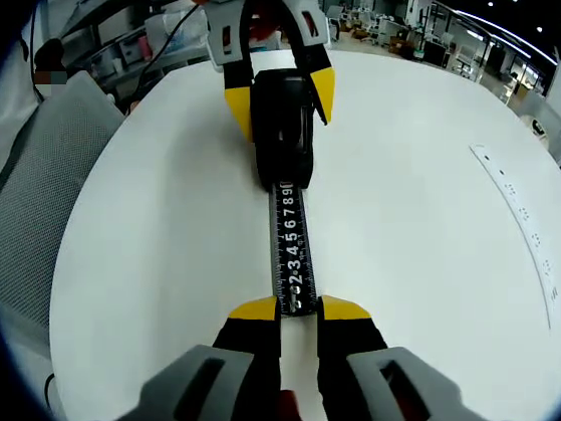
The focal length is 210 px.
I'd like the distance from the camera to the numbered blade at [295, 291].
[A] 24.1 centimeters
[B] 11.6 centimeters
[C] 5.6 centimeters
B
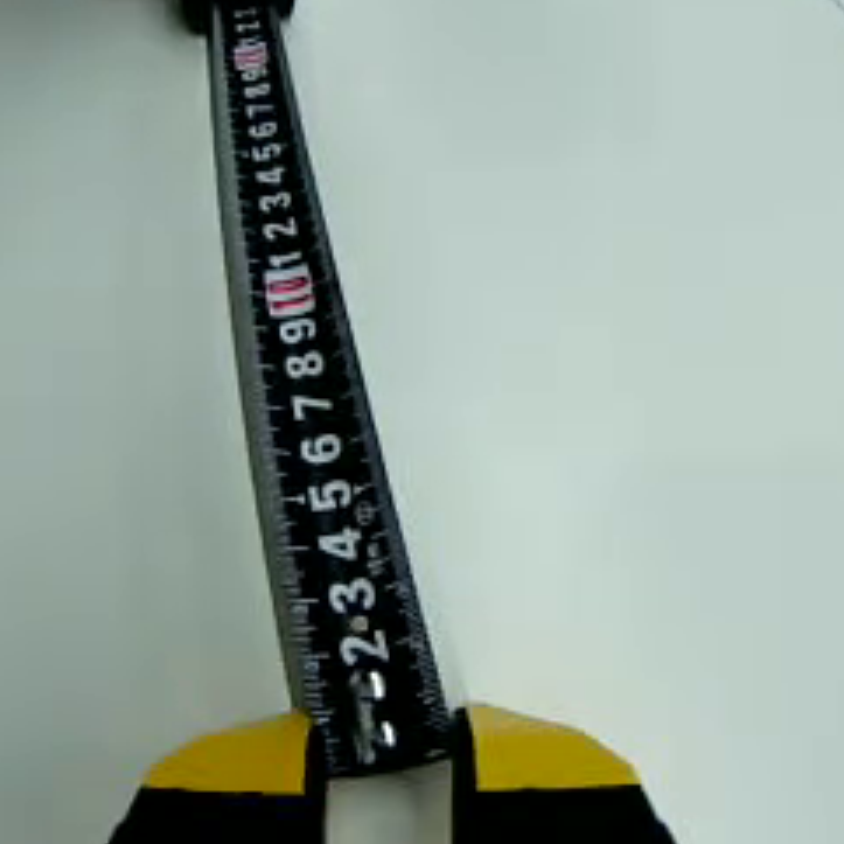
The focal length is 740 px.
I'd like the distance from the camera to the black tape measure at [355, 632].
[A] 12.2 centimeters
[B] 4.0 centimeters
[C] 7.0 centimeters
A
